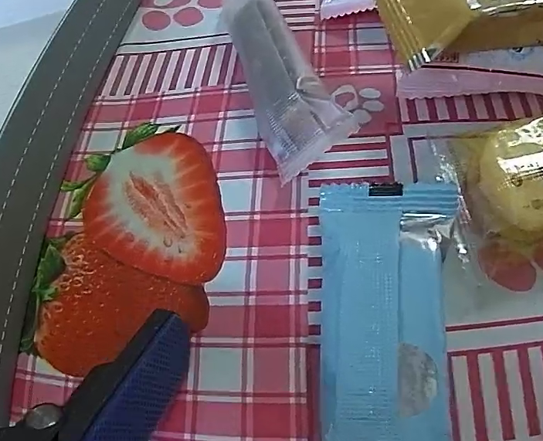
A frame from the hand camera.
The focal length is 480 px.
- Give an estimate of the distance between point (x=171, y=439) and point (x=66, y=25). Answer in m. Return JSON.
- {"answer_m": 0.139}
- I wonder if point (x=65, y=228) is further away from the camera than point (x=266, y=407). Return JSON.
- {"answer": true}
- What is the depth value of point (x=360, y=181) in m? Return JSON.
- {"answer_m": 0.137}
- ok so point (x=474, y=164) and point (x=66, y=25), which one is further away from the camera in this shot
Return JSON.
- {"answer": "point (x=66, y=25)"}
- Estimate how far from the lens point (x=171, y=439) is. Answer in m. Return JSON.
- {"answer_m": 0.110}
